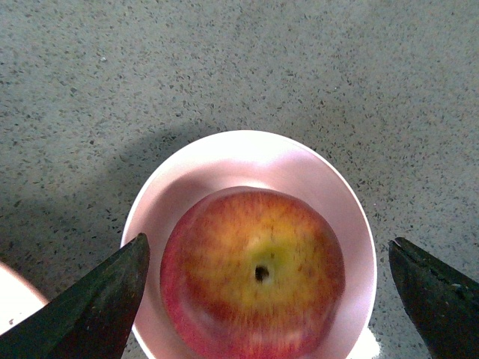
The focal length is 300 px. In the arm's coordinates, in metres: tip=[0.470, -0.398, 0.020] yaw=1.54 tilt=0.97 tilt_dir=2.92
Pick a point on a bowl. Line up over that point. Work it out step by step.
Bowl: at (247, 146)
Where the gripper would land: (265, 246)
Offset right in the image ~ 0.000 m
Offset up in the image ~ 0.053 m
Image right, in the arm's axes = (cos(yaw), sin(yaw)) = (cos(1.54), sin(1.54)) = (0.031, 1.000)
Image up, in the arm's axes = (-sin(yaw), cos(yaw)) = (-1.000, 0.031)
Move = offset right * image right + offset up * image up = 0.000 * (0.031, 1.000) + 0.053 * (-1.000, 0.031) = (-0.053, 0.002) m
Target = tip + move = (0.470, -0.398) + (-0.053, 0.002) = (0.417, -0.396) m
Length of the move = sqrt((-0.053)**2 + 0.002**2) = 0.053 m
Lined up to begin with (within 0.02 m)? 0.053 >= 0.02, so no
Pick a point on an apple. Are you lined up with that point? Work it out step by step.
Apple: at (254, 292)
Where the gripper would land: (265, 246)
Offset right in the image ~ -0.004 m
Offset up in the image ~ -0.014 m
Image right, in the arm's axes = (cos(yaw), sin(yaw)) = (cos(1.54), sin(1.54)) = (0.031, 1.000)
Image up, in the arm's axes = (-sin(yaw), cos(yaw)) = (-1.000, 0.031)
Move = offset right * image right + offset up * image up = -0.004 * (0.031, 1.000) + (-0.014) * (-1.000, 0.031) = (0.014, -0.004) m
Target = tip + move = (0.470, -0.398) + (0.014, -0.004) = (0.484, -0.402) m
Length of the move = sqrt(0.014**2 + (-0.004)**2) = 0.015 m
Lined up (within 0.02 m)? 0.015 < 0.02, so yes
